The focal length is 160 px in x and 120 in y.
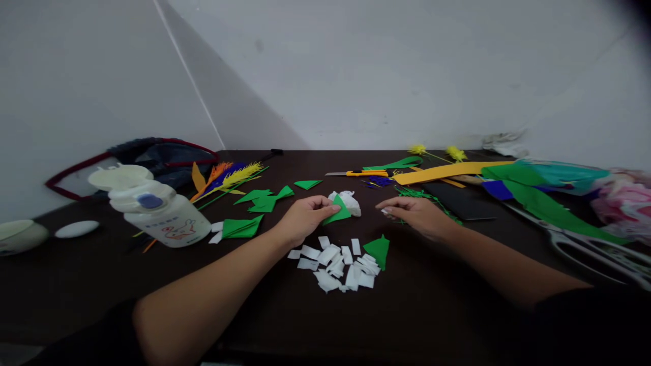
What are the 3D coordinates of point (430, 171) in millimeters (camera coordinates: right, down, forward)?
(347, -42, 524)

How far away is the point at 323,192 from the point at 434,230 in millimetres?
271

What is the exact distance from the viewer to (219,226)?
0.330m

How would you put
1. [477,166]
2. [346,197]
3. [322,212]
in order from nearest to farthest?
[322,212], [346,197], [477,166]

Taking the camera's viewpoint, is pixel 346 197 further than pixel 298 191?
No

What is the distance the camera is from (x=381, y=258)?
0.843 ft

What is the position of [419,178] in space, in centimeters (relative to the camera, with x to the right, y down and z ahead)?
(28.9, -1.1, 48.8)

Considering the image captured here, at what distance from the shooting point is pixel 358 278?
0.226 metres

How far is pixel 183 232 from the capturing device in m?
0.267

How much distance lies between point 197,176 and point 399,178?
24.30 inches

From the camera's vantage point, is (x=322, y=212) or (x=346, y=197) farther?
(x=346, y=197)

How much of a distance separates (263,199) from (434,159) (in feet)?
2.140

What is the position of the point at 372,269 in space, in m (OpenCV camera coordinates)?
(0.070, 0.173, 0.234)

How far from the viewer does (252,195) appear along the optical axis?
1.411 ft

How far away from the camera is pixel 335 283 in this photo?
0.219 m

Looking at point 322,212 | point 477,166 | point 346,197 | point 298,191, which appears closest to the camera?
point 322,212

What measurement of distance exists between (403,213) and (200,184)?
541 mm

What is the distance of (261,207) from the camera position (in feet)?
1.251

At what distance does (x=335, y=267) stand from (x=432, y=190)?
361 millimetres

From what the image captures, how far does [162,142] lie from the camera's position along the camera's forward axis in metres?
0.505

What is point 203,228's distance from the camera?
298 mm

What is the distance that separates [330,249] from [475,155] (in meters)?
0.915
